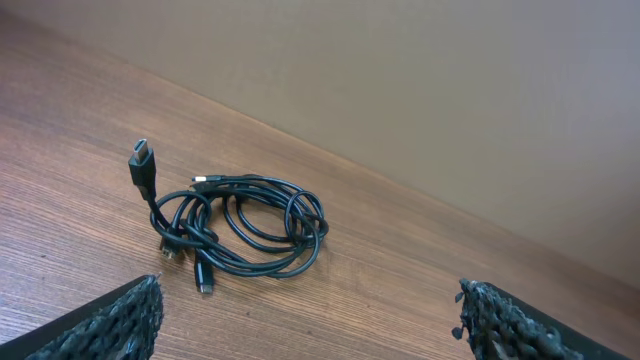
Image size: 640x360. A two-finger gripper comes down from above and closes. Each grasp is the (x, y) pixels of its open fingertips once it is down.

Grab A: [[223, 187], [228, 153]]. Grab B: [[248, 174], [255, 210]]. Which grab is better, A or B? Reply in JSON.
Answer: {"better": "B", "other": "finger_hits_object"}

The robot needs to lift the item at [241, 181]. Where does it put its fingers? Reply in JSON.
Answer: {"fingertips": [[234, 170], [236, 212]]}

